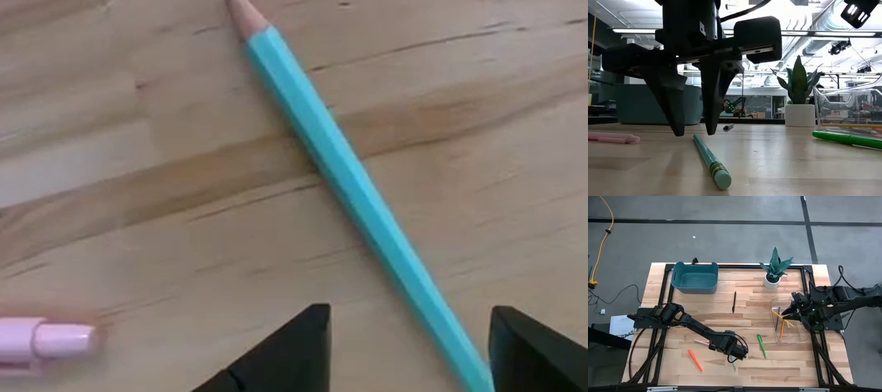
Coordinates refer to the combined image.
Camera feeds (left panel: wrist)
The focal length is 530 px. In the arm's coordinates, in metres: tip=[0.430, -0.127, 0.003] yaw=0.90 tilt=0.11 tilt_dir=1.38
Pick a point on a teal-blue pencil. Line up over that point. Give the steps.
Teal-blue pencil: at (338, 156)
Spot straight below the gripper: (413, 314)
Offset right in the image ≈ -0.016 m
Offset up in the image ≈ 0.035 m
Image right, in the arm's axes = (cos(yaw), sin(yaw)) = (cos(0.90), sin(0.90)) = (0.622, 0.783)
Image up, in the arm's axes = (-sin(yaw), cos(yaw)) = (-0.783, 0.622)
Move = offset right × image right + offset up × image up = -0.016 × (0.622, 0.783) + 0.035 × (-0.783, 0.622) = (-0.037, 0.009) m
New position = tip + move = (0.430, -0.127) + (-0.037, 0.009) = (0.393, -0.118) m
Length of the move = √((-0.037)² + 0.009²) = 0.038 m
Lined up already (within 0.02 m)? 0.038 ≥ 0.02, so no
